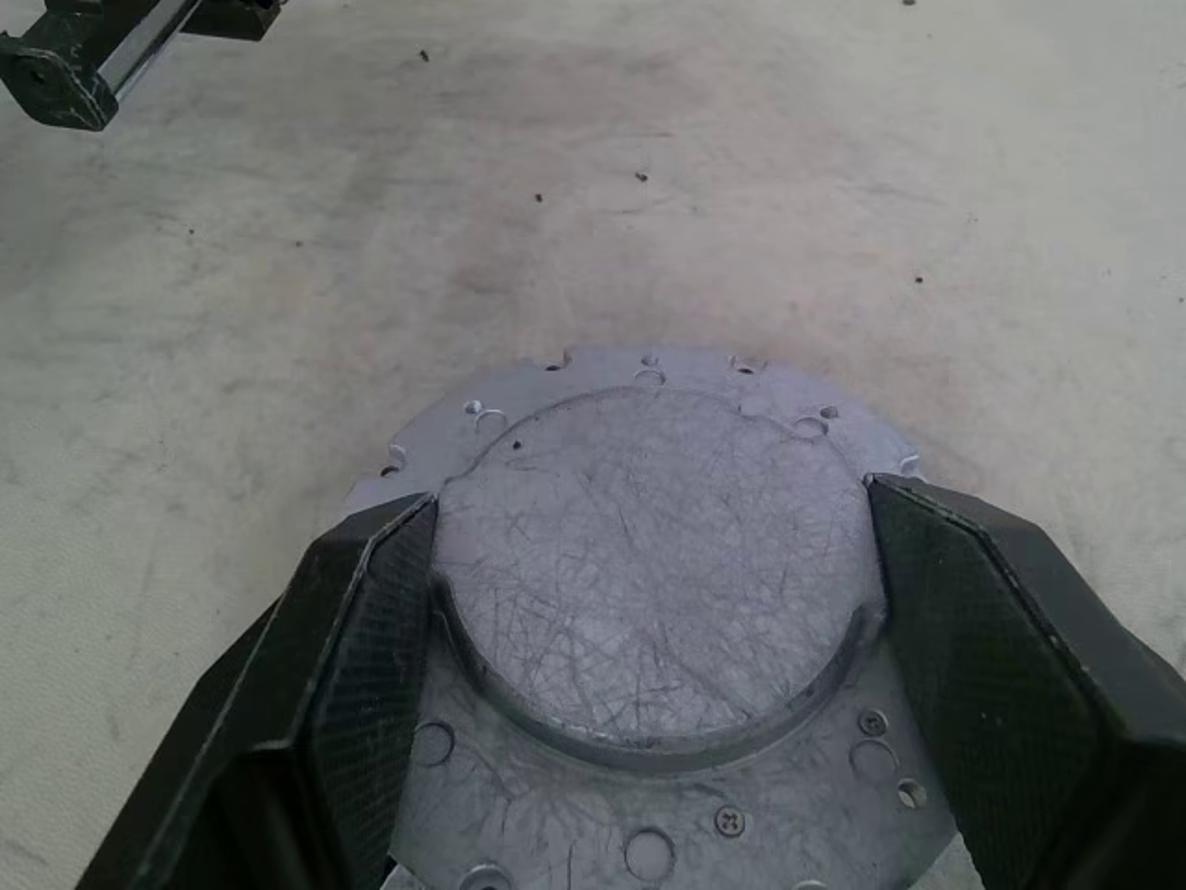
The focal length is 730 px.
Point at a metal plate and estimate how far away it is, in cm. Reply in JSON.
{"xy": [664, 705], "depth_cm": 8.3}
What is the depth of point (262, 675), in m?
0.062
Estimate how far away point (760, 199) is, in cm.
18.1
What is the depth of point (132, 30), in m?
0.127
